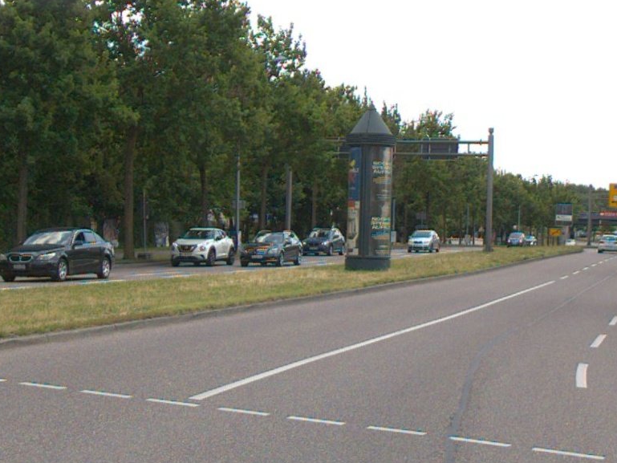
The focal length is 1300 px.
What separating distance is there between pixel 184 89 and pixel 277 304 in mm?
29746

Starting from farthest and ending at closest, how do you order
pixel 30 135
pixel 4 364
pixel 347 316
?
pixel 30 135 > pixel 347 316 > pixel 4 364

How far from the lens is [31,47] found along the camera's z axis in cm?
4510

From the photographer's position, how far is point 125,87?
175 feet

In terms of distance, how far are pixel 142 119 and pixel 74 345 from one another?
41422mm

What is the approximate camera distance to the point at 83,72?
159 feet

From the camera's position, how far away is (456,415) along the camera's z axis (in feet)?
37.4

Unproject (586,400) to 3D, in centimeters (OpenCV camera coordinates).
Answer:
(273, 160, 1291)

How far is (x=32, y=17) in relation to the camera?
4436 centimetres

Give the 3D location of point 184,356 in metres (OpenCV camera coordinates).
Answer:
(-1.44, 1.38, 14.96)

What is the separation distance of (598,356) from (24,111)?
2929 centimetres

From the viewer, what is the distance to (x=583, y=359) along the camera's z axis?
687 inches

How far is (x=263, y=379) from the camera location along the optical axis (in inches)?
516

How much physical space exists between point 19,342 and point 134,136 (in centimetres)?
4179

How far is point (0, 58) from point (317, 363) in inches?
1300

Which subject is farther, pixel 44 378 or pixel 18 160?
pixel 18 160

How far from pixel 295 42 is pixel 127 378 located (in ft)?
203

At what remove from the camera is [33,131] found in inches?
1817

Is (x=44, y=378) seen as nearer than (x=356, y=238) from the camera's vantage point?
Yes

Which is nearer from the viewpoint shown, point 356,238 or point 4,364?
point 4,364

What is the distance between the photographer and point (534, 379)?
47.9 ft

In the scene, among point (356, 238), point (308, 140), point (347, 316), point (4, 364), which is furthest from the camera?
point (308, 140)

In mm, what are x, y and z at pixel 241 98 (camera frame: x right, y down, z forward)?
(-2954, -5603, 57277)
